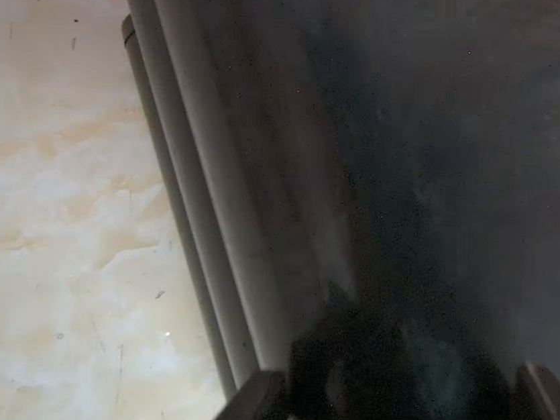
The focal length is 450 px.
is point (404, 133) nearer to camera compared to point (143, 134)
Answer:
yes
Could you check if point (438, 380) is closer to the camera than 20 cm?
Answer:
yes
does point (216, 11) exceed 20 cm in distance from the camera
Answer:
no
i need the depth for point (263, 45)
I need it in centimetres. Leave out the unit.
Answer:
9.9
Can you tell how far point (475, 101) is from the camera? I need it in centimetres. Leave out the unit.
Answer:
10.6
